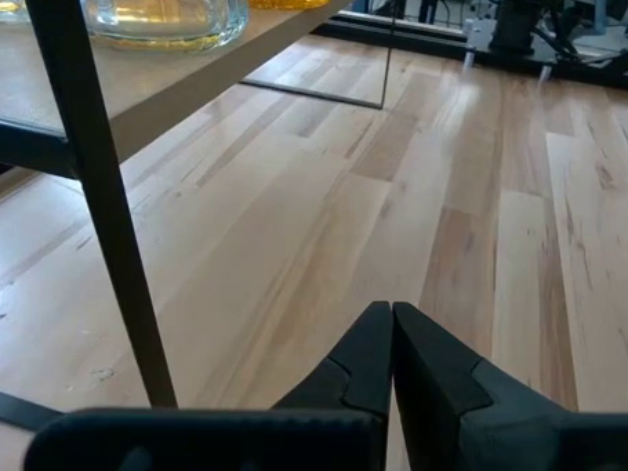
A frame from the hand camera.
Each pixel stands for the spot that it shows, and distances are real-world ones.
1. how far between the spot at (2, 328) and the spot at (229, 14)
19.8 centimetres
2. how far between the spot at (463, 64) and the spot at (511, 125)
20.3 centimetres
3. how far between the spot at (66, 431) and the spot at (261, 316)
21.5 centimetres
4. depth of the spot at (261, 316)
24.9 centimetres
5. How much farther from the camera is the spot at (511, 125) than the spot at (2, 328)?
23.0 centimetres
6. Depth-wise, the spot at (66, 431) or the spot at (463, 64): which comes first?
the spot at (66, 431)
7. Range to the spot at (229, 14)?
15.2 centimetres
8. How far does the spot at (294, 129) lie from the point of view of this shot?
43.4 centimetres
